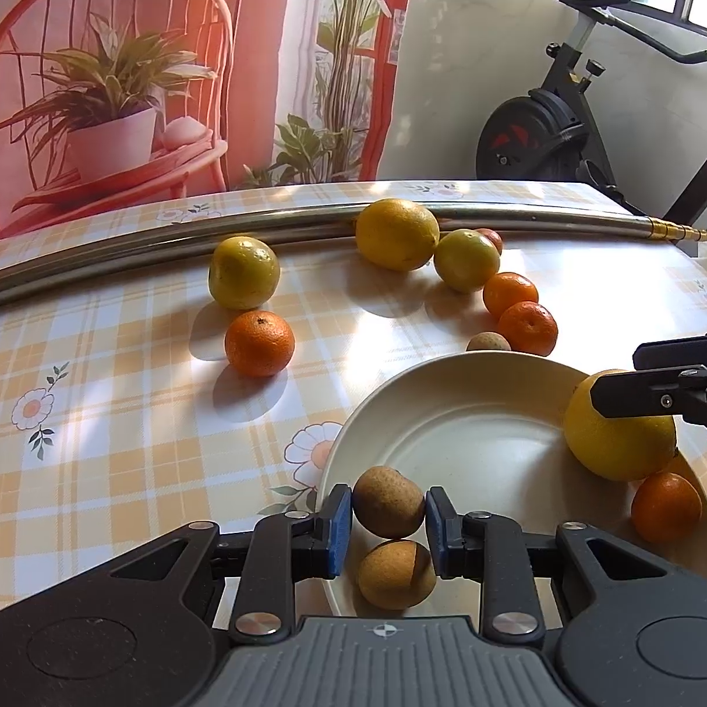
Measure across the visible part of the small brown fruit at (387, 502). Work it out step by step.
True size ≈ 2.3 cm
Edge pixels: (368, 531), (406, 477)
Apparent size = √((406 - 368)² + (531 - 477)²) = 66 px
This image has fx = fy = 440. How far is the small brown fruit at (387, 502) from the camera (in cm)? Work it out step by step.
Depth = focal length × true size / apparent size = 440 × 2.3 / 66 = 15.3 cm
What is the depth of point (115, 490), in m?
0.173
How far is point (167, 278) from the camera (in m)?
0.284
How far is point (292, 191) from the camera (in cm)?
41.5
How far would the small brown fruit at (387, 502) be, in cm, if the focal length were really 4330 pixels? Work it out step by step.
Depth = focal length × true size / apparent size = 4330 × 2.3 / 66 = 150.9 cm
